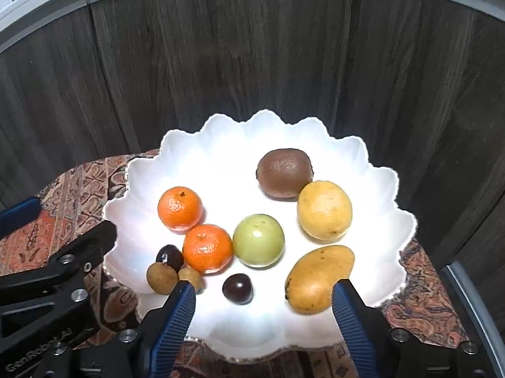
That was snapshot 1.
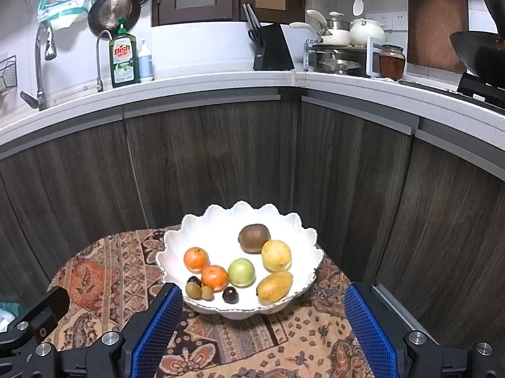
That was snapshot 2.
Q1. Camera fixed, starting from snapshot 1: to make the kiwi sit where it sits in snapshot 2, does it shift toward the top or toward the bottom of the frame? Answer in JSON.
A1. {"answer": "toward the bottom"}

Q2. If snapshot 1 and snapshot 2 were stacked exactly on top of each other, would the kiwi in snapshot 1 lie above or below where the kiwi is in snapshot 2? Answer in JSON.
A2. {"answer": "above"}

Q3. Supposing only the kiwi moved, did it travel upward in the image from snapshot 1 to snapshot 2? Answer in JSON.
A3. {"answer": "no"}

